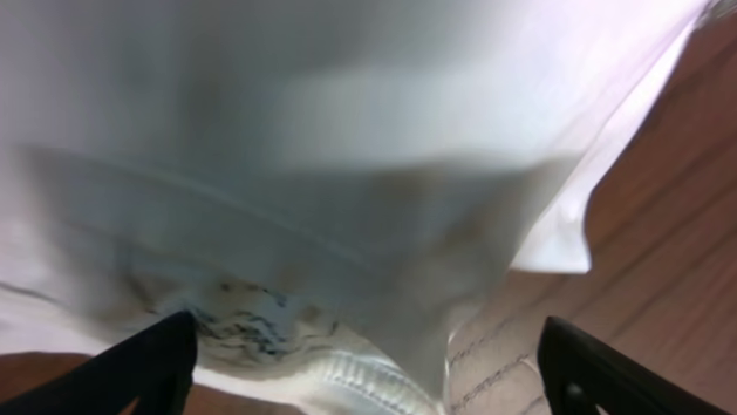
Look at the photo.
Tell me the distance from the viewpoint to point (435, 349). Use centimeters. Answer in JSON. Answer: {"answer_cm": 13.1}
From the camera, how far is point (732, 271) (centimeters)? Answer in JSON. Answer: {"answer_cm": 13.1}
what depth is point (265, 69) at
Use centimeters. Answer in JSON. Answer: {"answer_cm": 12.3}
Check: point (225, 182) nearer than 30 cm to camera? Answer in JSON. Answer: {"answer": true}
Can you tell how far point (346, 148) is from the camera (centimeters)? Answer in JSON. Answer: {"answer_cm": 12.7}
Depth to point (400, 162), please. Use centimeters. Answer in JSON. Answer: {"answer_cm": 12.9}
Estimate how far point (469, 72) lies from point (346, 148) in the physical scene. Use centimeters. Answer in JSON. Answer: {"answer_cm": 4.9}
